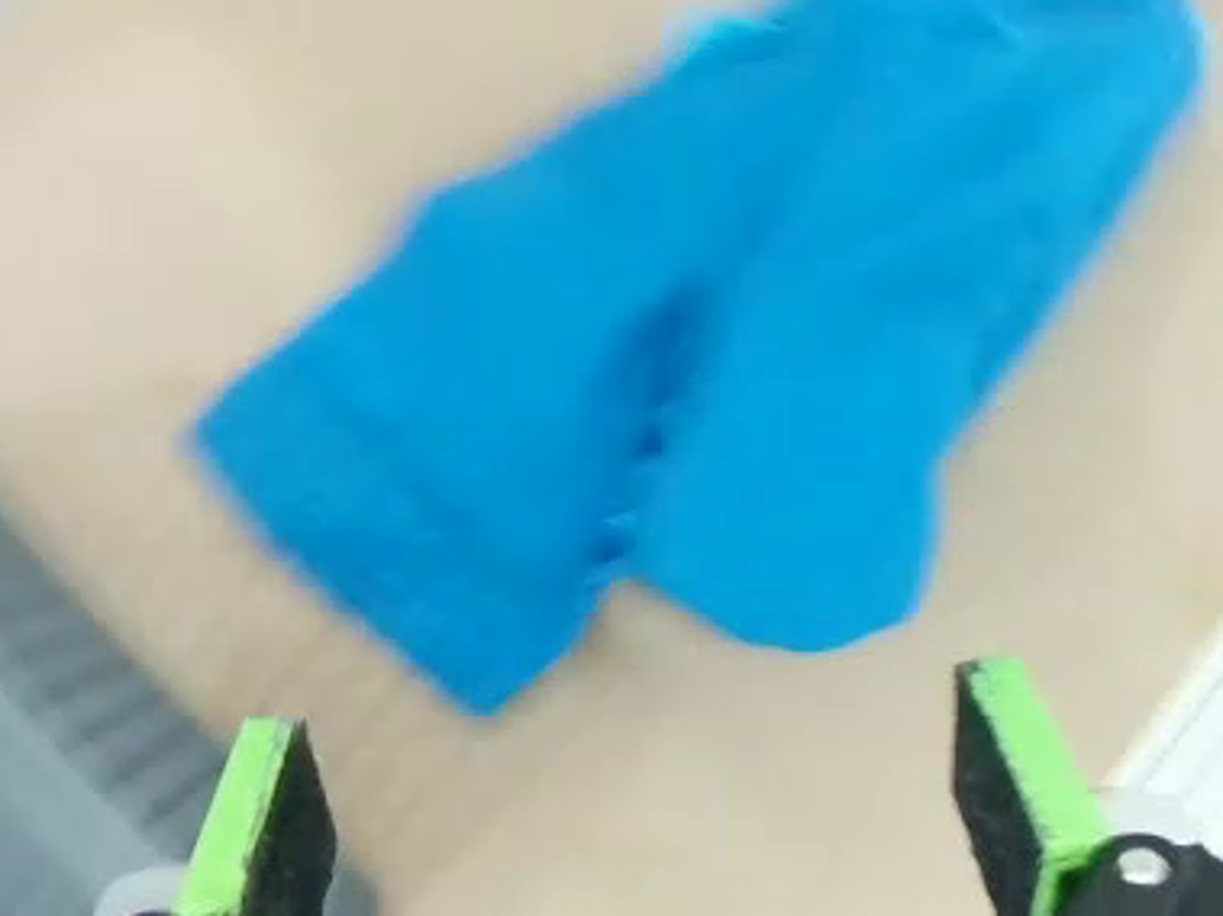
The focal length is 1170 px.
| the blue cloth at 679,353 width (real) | 0.199 m |
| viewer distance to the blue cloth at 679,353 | 0.402 m |
